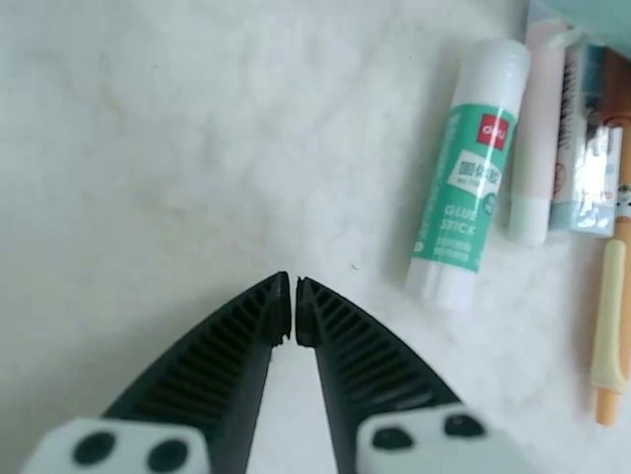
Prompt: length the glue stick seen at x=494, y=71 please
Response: Roughly 4.2 in.

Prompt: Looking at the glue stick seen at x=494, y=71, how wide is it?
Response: Roughly 1.0 in.

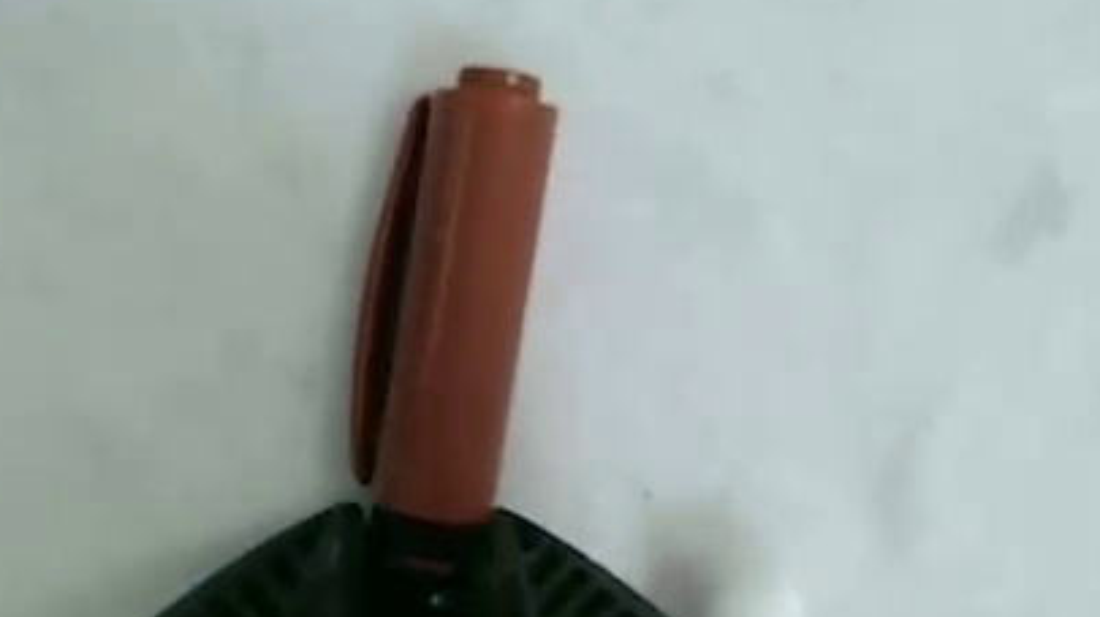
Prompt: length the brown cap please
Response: Roughly 1.8 in.

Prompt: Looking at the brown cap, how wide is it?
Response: Roughly 0.7 in.

